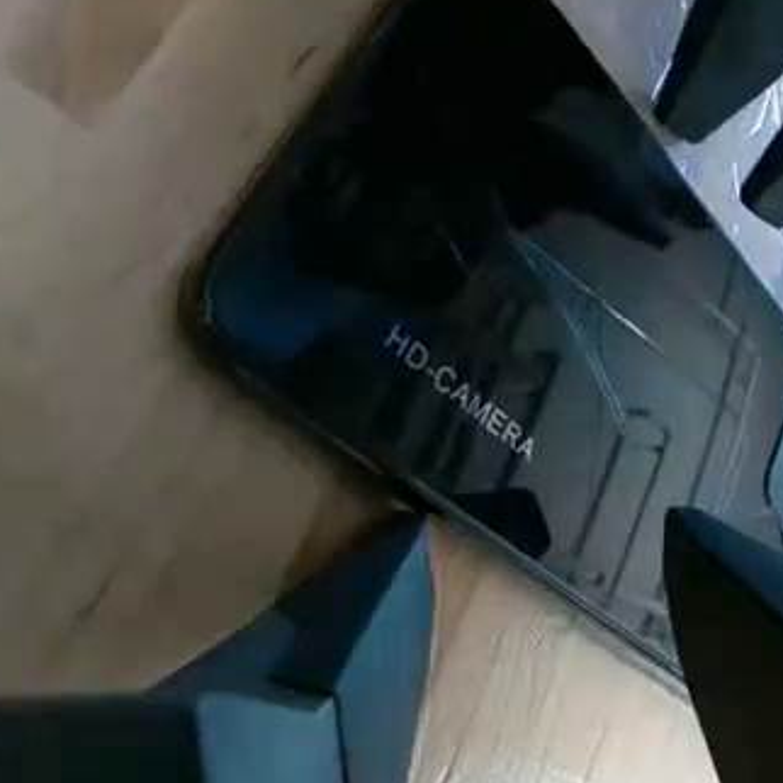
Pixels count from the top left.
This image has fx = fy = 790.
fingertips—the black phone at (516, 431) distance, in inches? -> ~0.7 in
